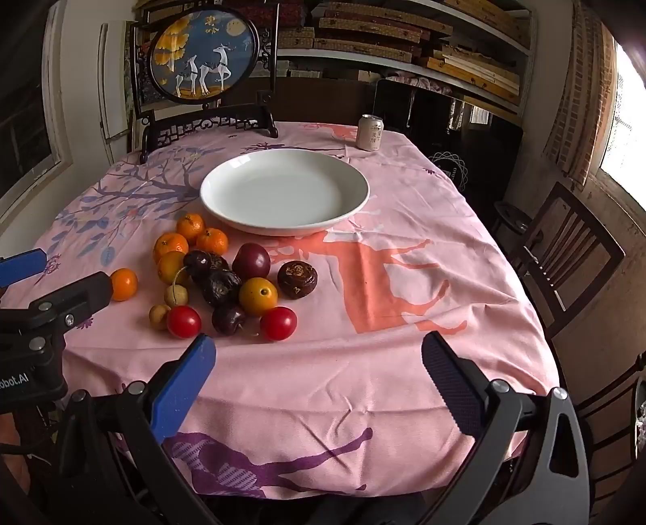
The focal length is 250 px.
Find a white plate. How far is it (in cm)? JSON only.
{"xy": [272, 192], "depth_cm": 37.9}
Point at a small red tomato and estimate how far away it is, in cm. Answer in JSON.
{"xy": [279, 321], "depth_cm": 20.1}
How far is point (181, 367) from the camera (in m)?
0.077
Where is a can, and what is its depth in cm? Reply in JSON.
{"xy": [371, 126], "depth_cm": 54.1}
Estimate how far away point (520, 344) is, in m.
0.203
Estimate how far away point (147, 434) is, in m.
0.043
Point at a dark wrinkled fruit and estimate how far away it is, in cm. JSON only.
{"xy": [297, 276], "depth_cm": 24.4}
